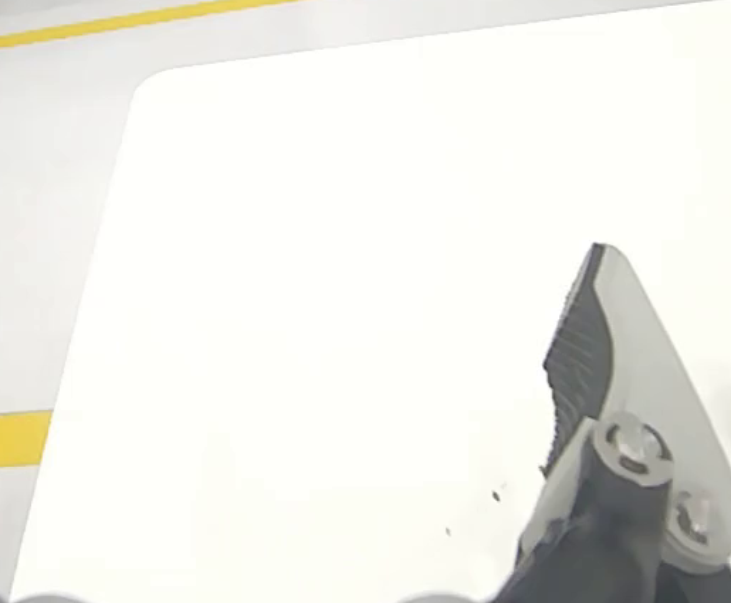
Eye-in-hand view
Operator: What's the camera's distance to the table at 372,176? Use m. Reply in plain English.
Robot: Along the camera's viewing axis, the table at 372,176 is 0.418 meters out.
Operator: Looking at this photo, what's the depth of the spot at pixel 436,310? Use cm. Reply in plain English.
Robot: From the lens, the spot at pixel 436,310 is about 35.8 centimeters away.
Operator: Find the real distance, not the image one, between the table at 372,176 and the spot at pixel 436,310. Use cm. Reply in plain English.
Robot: The actual distance between the table at 372,176 and the spot at pixel 436,310 is close to 10.5 centimeters.
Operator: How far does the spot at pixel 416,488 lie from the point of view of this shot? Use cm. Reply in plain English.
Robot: The spot at pixel 416,488 has a depth from the camera of 30.4 centimeters.
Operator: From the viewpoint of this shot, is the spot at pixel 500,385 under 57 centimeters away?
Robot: Yes.
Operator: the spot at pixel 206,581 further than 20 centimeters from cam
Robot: Yes.
